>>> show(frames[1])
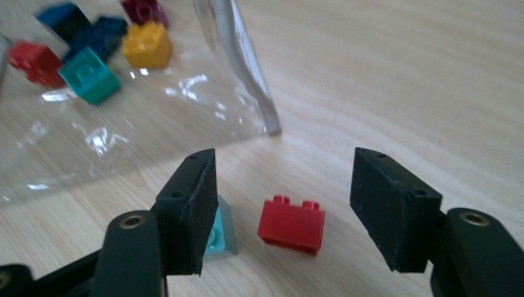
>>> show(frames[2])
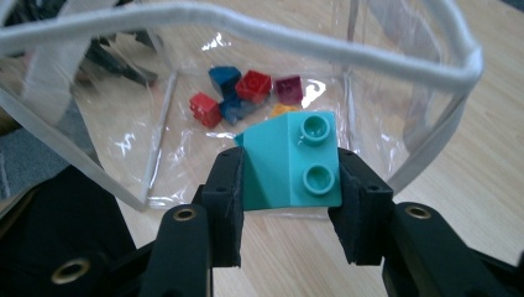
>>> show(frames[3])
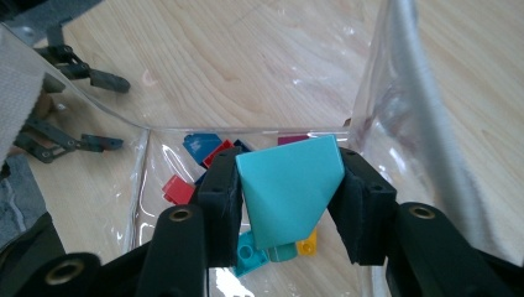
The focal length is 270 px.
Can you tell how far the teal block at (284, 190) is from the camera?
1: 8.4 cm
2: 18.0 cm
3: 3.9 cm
1
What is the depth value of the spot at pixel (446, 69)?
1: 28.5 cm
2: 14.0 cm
1
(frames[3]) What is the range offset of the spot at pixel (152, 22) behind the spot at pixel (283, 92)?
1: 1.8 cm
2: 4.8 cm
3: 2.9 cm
2
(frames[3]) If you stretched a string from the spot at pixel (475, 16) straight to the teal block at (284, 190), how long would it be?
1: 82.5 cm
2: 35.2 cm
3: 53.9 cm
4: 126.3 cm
2
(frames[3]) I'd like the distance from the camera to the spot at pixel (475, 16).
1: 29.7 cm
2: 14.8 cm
1
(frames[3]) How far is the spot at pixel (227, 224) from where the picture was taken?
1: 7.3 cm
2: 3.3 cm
1
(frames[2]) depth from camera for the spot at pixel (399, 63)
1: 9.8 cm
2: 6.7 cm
1
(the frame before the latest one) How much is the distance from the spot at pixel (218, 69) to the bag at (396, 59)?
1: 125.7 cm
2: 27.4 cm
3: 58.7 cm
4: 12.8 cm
2
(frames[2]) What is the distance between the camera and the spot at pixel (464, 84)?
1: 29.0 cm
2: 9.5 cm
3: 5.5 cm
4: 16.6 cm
2
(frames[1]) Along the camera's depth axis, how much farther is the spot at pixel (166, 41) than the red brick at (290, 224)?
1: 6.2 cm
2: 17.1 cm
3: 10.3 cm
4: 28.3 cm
3
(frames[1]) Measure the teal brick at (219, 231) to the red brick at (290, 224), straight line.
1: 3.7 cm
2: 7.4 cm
1
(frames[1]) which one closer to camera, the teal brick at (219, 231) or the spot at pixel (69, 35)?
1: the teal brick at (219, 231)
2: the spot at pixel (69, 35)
1
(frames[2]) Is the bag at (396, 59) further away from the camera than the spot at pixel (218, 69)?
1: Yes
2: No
2
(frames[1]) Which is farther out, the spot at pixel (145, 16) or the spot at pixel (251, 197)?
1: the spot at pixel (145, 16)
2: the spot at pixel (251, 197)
1
